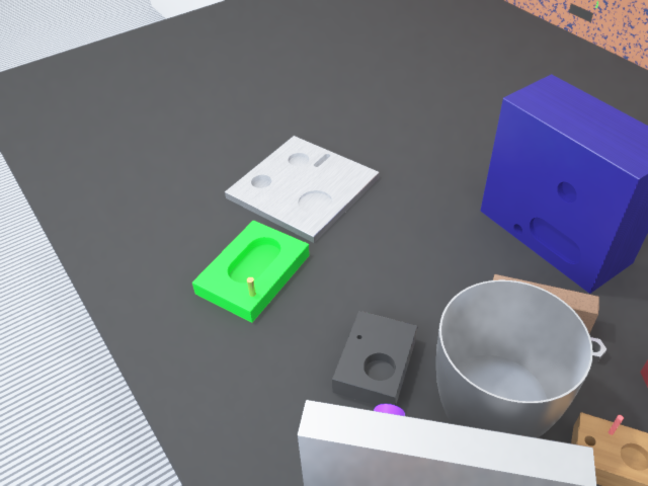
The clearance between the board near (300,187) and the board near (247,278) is 0.018 meters.
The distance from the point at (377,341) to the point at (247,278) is 0.134 meters.
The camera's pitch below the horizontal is 46°.
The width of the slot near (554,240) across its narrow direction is 0.030 meters.
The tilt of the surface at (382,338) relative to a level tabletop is 0°.
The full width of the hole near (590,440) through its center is 0.009 meters.
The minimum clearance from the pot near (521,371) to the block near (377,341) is 0.028 meters.
